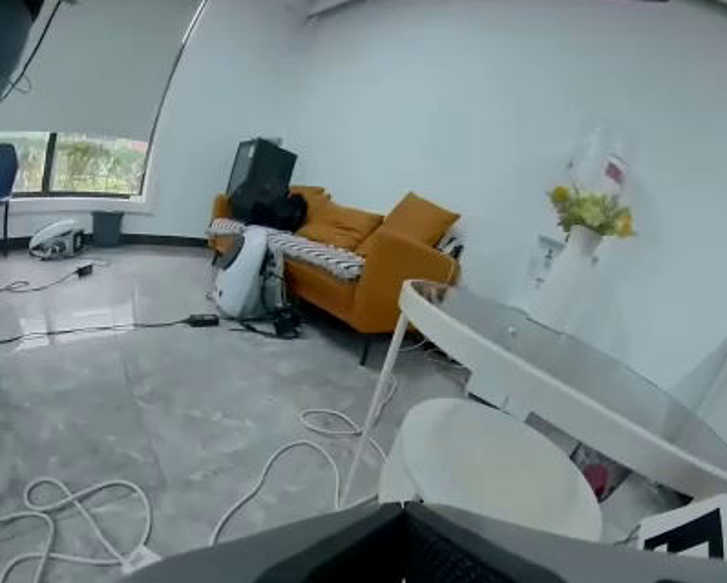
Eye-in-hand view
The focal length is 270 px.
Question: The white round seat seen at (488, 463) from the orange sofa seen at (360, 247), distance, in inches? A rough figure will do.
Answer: 53

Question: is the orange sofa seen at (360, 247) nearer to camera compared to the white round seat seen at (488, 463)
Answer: No

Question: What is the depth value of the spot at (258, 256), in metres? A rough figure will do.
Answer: 1.21

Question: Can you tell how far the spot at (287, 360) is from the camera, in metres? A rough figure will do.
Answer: 0.99

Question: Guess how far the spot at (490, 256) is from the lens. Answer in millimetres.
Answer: 1374

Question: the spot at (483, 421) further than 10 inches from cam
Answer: Yes

